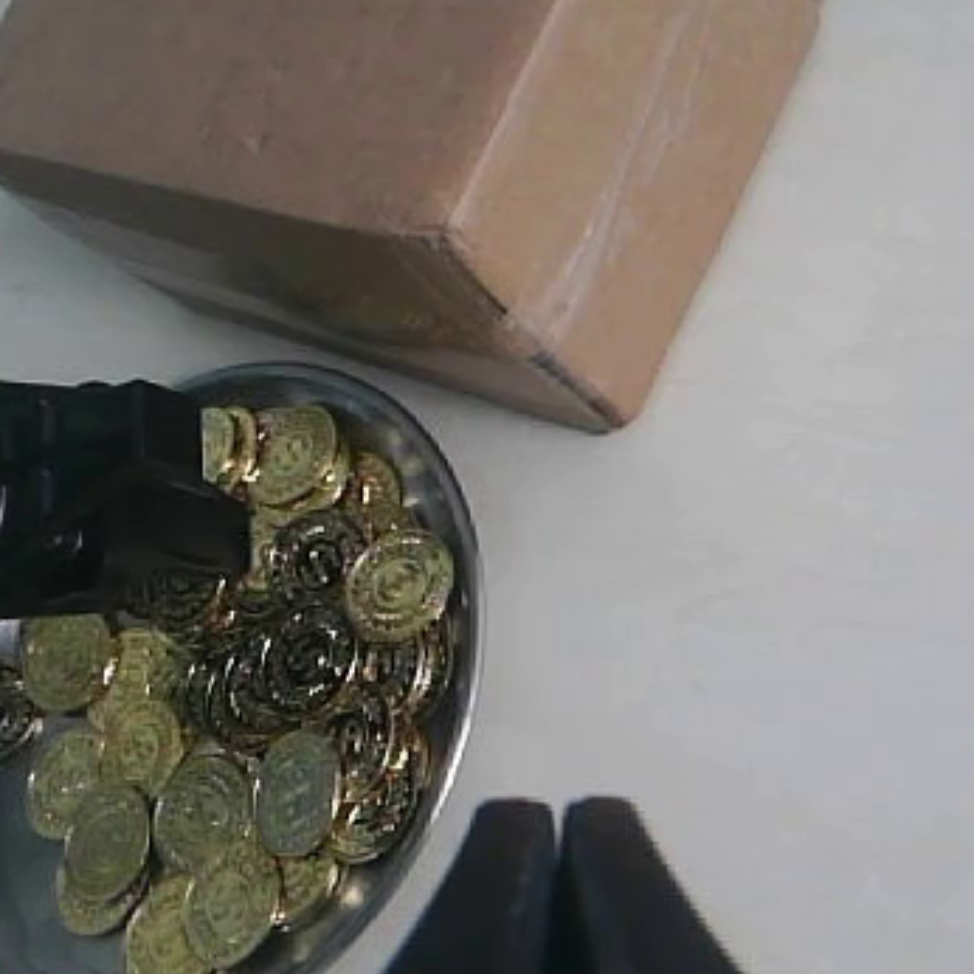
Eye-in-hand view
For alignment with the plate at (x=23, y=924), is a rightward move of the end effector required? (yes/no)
No.
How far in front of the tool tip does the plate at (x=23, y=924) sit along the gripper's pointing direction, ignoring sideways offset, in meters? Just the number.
0.246
